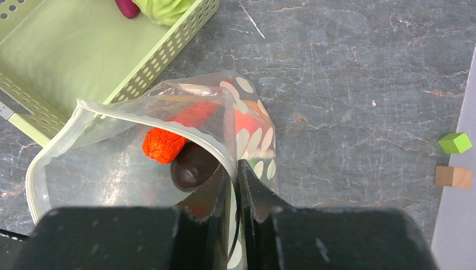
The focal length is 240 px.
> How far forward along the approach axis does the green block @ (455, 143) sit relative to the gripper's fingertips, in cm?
14.1 cm
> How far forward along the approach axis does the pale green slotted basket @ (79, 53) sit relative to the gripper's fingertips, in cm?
22.3 cm
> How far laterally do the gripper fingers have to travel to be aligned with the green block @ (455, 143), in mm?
Right: 334 mm
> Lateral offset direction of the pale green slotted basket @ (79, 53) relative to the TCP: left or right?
Left
